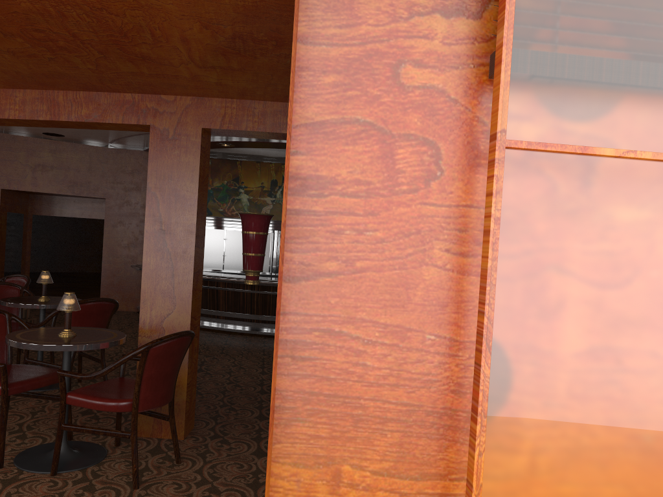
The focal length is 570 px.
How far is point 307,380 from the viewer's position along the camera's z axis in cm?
131

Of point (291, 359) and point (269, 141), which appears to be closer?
point (291, 359)

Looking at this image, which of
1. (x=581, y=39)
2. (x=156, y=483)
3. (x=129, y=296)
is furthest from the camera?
(x=129, y=296)

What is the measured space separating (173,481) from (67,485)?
0.54m

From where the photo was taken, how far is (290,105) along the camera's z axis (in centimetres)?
119

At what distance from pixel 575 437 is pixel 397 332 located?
446mm

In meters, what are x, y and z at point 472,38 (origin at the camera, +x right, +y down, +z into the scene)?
(0.32, -0.50, 1.31)

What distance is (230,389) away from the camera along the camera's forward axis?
5.13 m

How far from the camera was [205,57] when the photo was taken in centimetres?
291

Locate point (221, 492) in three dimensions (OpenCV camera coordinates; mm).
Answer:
(-581, 1249, 3041)

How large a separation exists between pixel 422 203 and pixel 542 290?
12.8 inches

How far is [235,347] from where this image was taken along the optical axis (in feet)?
30.2

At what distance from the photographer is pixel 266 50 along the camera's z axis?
2.74m

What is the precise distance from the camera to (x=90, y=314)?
448 cm

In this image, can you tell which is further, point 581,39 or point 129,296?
point 129,296

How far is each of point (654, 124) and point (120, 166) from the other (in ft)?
41.4

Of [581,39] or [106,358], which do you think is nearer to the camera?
[581,39]

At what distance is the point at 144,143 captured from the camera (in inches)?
472

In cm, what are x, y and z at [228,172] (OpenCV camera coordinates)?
(-236, -192, 1311)

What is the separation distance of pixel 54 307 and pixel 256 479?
2.46 m

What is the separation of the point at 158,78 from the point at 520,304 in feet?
9.17

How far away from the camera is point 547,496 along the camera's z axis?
1250mm

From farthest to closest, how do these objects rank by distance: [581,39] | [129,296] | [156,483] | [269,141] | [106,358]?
[129,296] > [269,141] > [106,358] > [156,483] > [581,39]
